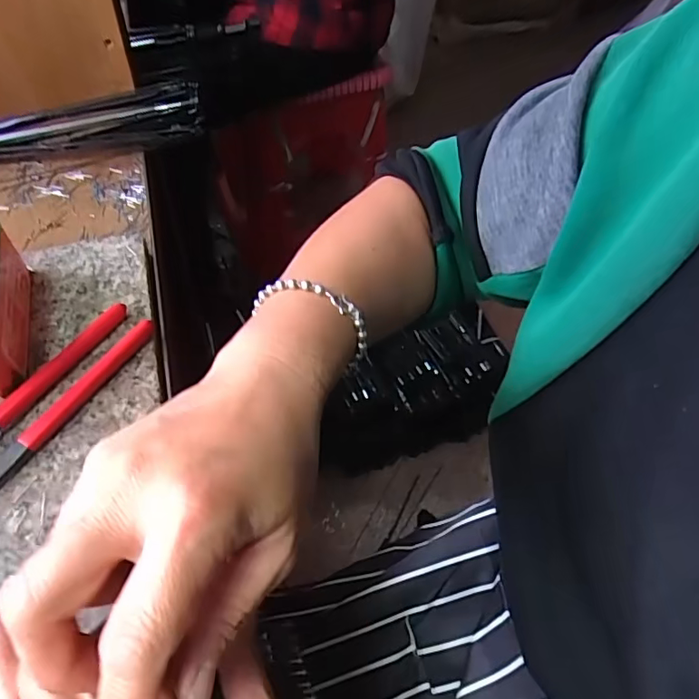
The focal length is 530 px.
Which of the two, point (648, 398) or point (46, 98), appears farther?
point (46, 98)

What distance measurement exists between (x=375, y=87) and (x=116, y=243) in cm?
85.4

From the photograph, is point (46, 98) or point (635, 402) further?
point (46, 98)

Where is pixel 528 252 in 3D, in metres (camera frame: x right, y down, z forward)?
(0.088, -0.048, 0.284)

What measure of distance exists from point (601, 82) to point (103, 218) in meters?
0.364

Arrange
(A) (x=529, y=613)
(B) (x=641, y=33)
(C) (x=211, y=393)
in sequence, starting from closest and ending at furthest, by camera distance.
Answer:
(C) (x=211, y=393) → (B) (x=641, y=33) → (A) (x=529, y=613)

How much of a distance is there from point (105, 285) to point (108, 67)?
0.751 feet

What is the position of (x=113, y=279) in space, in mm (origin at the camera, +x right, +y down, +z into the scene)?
(-170, -50, 363)

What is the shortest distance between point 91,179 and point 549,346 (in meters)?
0.402

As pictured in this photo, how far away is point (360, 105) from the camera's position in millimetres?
1091

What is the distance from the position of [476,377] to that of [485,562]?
67.0 centimetres

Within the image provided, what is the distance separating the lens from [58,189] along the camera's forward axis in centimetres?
44.4

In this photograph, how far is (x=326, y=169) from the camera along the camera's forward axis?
132.6 centimetres

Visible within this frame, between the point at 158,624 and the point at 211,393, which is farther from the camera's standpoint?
the point at 211,393

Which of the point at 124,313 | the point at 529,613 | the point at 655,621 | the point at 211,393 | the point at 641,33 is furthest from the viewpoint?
the point at 124,313

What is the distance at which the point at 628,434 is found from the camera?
0.793ft

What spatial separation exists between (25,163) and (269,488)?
449 millimetres

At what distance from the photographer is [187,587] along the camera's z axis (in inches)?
5.44

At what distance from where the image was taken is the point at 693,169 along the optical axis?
21.8 centimetres

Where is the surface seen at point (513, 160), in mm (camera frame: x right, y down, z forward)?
(79, -93, 278)

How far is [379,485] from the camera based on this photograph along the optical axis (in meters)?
1.109

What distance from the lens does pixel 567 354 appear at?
10.85 inches

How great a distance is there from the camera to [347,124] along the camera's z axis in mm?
1126
